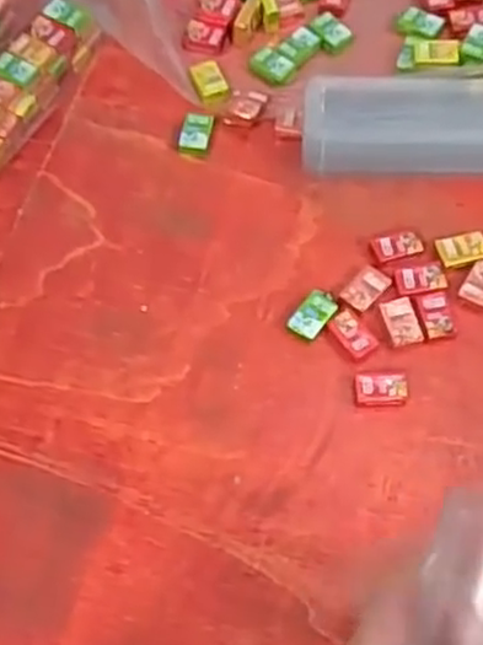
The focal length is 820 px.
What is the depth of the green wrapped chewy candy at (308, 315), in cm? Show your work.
Edges: (329, 293), (296, 336)
True size ≈ 2.8 cm
Size in pixels = √((329 − 296)² + (336 − 293)²) = 54 px
Depth = focal length × true size ÷ size in pixels = 820 × 2.8 ÷ 54 = 42.5 cm
